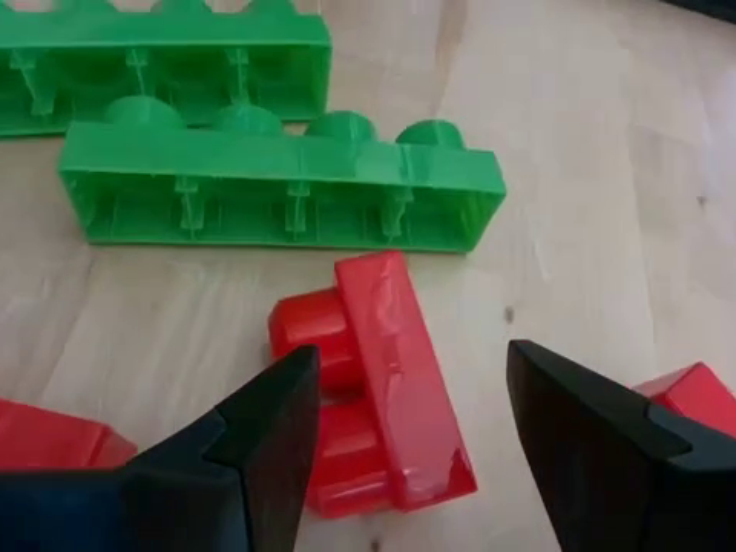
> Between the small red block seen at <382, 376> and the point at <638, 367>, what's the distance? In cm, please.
~10.3 centimetres
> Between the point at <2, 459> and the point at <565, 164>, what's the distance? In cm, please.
~20.6 centimetres
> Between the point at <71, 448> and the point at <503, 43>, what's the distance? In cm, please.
~23.6 centimetres
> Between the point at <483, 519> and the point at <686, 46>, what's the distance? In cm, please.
~27.4 centimetres
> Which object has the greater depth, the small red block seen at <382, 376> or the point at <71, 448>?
The small red block seen at <382, 376>
